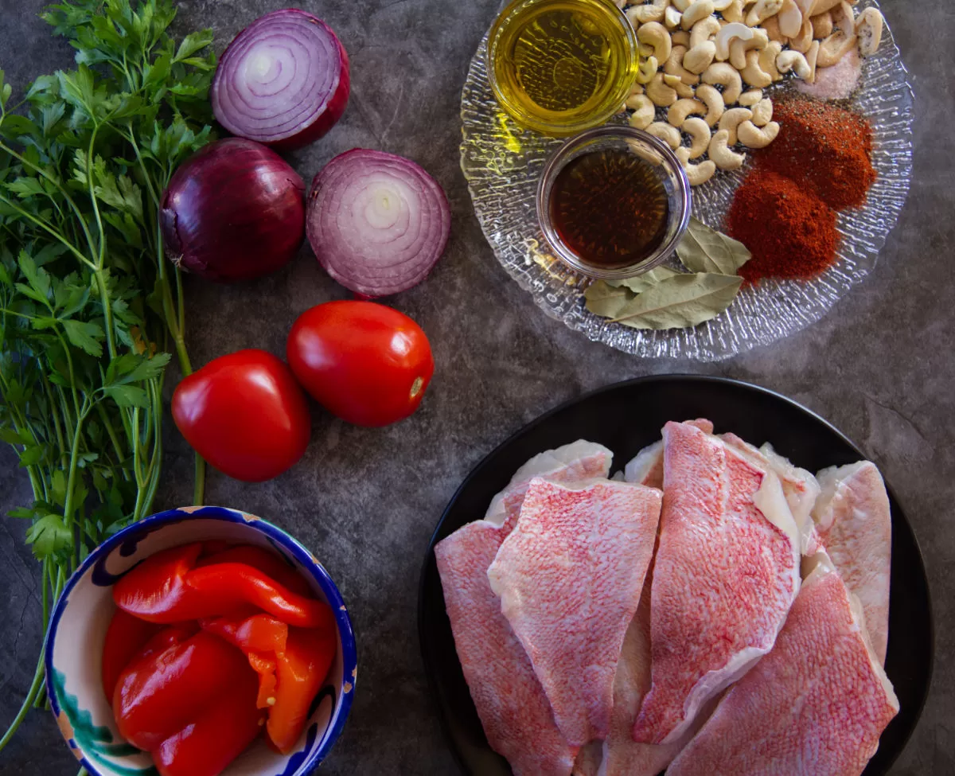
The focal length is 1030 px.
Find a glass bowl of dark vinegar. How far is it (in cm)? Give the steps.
Position in the image: (613, 203)
Edges: (550, 244), (678, 161)
Apparent size = sqrt((678 - 550)^2 + (244 - 161)^2) = 153 px
Real size: about 7.8 cm
Distance from the camera = focal length * real size / apparent size = 1030 * 7.8 / 153 = 52.5 cm
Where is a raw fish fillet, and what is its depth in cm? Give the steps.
Position in the image: (713, 577)
Edges: (676, 741), (734, 451)
Apparent size = sqrt((734 - 676)^2 + (741 - 451)^2) = 296 px
Real size: about 13.6 cm
Distance from the camera = focal length * real size / apparent size = 1030 * 13.6 / 296 = 47.3 cm
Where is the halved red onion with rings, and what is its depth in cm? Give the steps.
Position in the image: (376, 220)
Edges: (330, 161), (422, 278)
Apparent size = sqrt((422 - 330)^2 + (278 - 161)^2) = 149 px
Real size: about 7.6 cm
Distance from the camera = focal length * real size / apparent size = 1030 * 7.6 / 149 = 52.5 cm
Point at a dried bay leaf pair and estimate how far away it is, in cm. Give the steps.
Position in the image: (675, 286)
Edges: (595, 313), (748, 256)
Apparent size = sqrt((748 - 595)^2 + (313 - 256)^2) = 163 px
Real size: about 8.3 cm
Distance from the camera = focal length * real size / apparent size = 1030 * 8.3 / 163 = 52.4 cm
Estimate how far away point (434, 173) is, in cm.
54.7
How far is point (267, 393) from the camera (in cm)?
49.7
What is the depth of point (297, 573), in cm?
48.1
